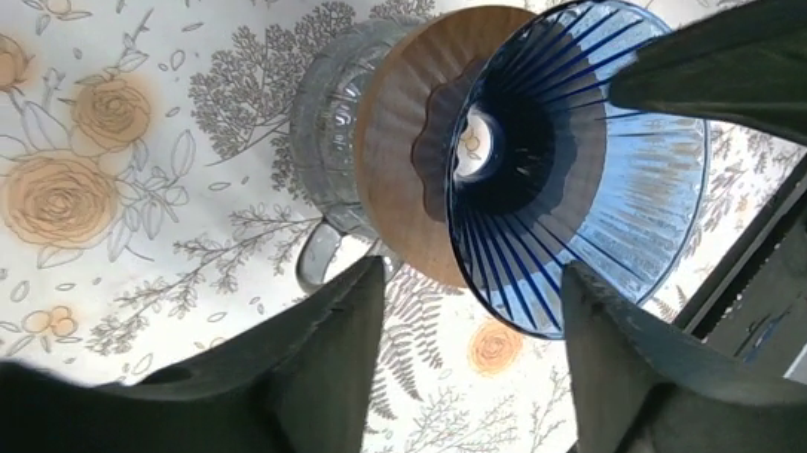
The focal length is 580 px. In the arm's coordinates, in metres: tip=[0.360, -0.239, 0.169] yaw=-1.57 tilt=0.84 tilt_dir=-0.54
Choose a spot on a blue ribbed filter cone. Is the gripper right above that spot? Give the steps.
Blue ribbed filter cone: at (586, 181)
Spot straight below the gripper: (397, 231)
Offset right in the image ≈ 0.069 m
Offset up in the image ≈ 0.014 m
Image right, in the arm's axes = (cos(yaw), sin(yaw)) = (cos(-1.57), sin(-1.57)) = (0.001, -1.000)
Image up, in the arm's axes = (-sin(yaw), cos(yaw)) = (1.000, 0.001)
Move = offset right × image right + offset up × image up = 0.069 × (0.001, -1.000) + 0.014 × (1.000, 0.001) = (0.014, -0.069) m
New position = tip + move = (0.360, -0.239) + (0.014, -0.069) = (0.374, -0.308) m
Length of the move = √(0.014² + (-0.069)²) = 0.070 m
Lined up (within 0.02 m)? 0.070 ≥ 0.02, so no
